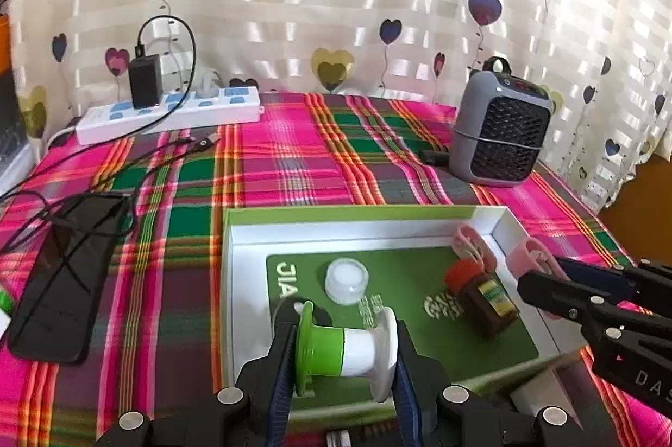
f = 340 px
Input: How wide does the white round cap measure? (in millimetres) Tell me briefly.
Output: Approximately 27 mm.
Input: How far is the green-rimmed box from me, looking through this camera? (in millimetres) Tell me briefly.
Output: Estimated at 244 mm.
Input: For the log: distance between the green-rimmed box at (277, 254) and the white power strip at (237, 105)? (in millimetres) Tell me briefly.
Output: Around 240 mm.
Input: Which is farther away in this picture, the white power strip or the white round cap? Tell me briefly.
Output: Looks like the white power strip.
